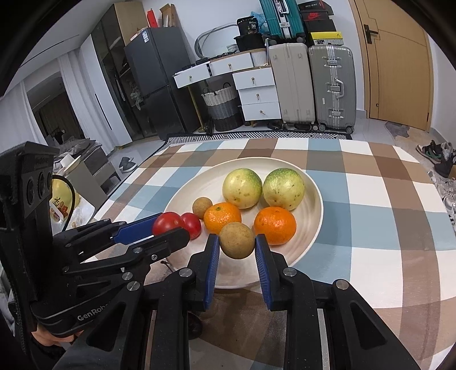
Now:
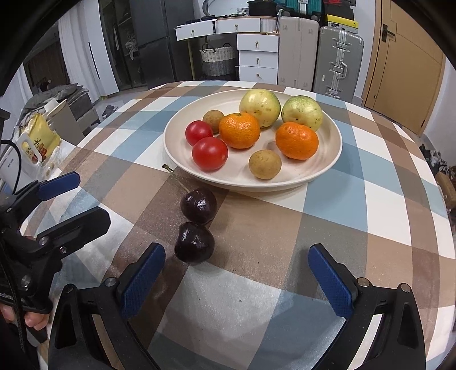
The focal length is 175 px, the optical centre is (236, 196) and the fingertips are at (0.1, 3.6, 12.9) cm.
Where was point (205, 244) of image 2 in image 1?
[198, 330]
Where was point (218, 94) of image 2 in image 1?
[208, 169]
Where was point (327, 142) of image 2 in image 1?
[311, 213]
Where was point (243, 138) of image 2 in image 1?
[224, 231]
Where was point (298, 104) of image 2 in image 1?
[274, 185]
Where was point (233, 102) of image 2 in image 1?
[222, 176]
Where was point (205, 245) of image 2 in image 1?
[198, 330]
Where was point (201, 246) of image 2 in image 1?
[195, 330]
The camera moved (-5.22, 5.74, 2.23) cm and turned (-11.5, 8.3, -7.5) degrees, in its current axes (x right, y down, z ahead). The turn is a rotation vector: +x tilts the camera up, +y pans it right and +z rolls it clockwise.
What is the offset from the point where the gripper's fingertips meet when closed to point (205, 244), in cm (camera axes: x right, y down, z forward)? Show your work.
In image 1: (198, 330)
Lens distortion: too large to triangulate
Depth ≈ 11.9 cm
Right of the camera ≈ -2.2 cm
Down from the camera ≈ 3.4 cm
From the fingertips = (right, down, depth) - fingertips = (-2.2, 3.4, 11.9) - (0.1, 3.6, 12.9) = (-2.3, -0.2, -1.0) cm
Between the fingers? maybe
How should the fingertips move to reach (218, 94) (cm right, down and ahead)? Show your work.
In image 1: (208, 169)
Lens distortion: too large to triangulate
Depth ≈ 24.8 cm
Right of the camera ≈ -3.0 cm
Down from the camera ≈ -16.7 cm
From the fingertips = (right, down, depth) - fingertips = (-3.0, -16.7, 24.8) - (0.1, 3.6, 12.9) = (-3.1, -20.3, 11.9) cm
Between the fingers? no
